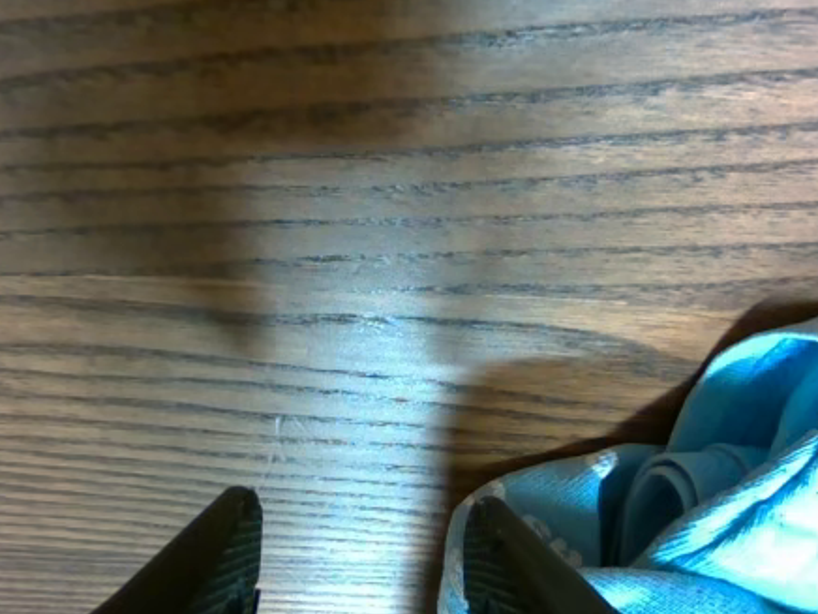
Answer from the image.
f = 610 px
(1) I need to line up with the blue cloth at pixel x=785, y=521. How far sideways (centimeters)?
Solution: Right: 7.0cm.
